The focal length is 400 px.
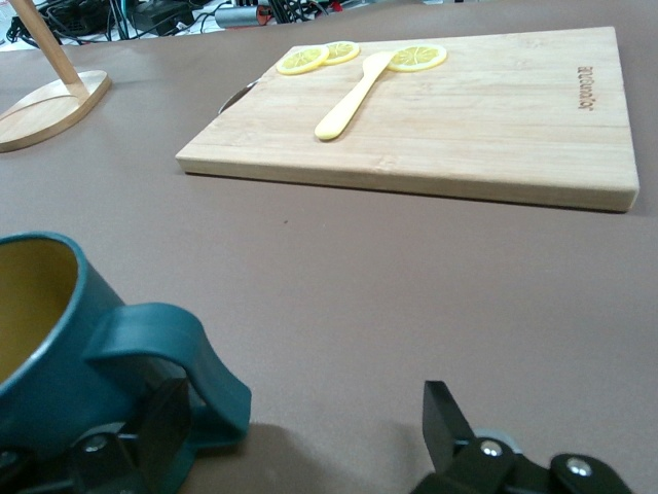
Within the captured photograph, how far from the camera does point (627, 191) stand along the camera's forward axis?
0.214 m

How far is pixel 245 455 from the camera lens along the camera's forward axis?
0.553ft

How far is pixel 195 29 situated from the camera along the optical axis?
753mm

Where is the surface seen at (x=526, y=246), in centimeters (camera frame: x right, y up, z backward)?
(10.7, 0.3, -21.8)

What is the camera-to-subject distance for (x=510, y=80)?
319mm

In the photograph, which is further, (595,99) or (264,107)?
(264,107)

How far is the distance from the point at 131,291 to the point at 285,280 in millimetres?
104

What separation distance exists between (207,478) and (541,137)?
0.271 meters

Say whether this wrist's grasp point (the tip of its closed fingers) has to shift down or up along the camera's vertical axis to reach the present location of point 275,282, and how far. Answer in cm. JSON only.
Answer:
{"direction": "up", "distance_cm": 4.4}

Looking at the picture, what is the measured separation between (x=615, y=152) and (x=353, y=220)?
161mm

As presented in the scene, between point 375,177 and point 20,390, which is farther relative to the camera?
point 375,177

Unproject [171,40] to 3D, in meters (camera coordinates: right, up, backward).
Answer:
(-0.282, 0.369, -0.692)

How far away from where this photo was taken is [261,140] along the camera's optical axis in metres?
0.328

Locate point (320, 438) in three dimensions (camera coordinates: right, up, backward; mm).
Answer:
(-5, -79, -167)

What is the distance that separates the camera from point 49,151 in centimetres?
44.6

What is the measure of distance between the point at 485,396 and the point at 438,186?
0.450ft

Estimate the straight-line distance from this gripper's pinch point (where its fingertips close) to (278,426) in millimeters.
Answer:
22

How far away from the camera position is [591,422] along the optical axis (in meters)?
0.152

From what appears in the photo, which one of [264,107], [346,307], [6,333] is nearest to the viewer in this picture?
[6,333]

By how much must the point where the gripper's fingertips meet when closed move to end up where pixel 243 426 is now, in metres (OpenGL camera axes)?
(-0.026, -0.009, 0.003)

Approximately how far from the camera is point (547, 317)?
0.186 meters

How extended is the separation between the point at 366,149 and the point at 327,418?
0.614 ft

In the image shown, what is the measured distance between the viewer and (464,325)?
7.54 inches

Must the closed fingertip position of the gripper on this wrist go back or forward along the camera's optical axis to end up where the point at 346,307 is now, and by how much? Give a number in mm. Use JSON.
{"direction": "forward", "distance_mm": 49}

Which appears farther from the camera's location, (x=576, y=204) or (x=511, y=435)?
(x=576, y=204)

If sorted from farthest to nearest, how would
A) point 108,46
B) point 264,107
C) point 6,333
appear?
point 108,46 → point 264,107 → point 6,333

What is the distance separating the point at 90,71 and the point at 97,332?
2.133 ft
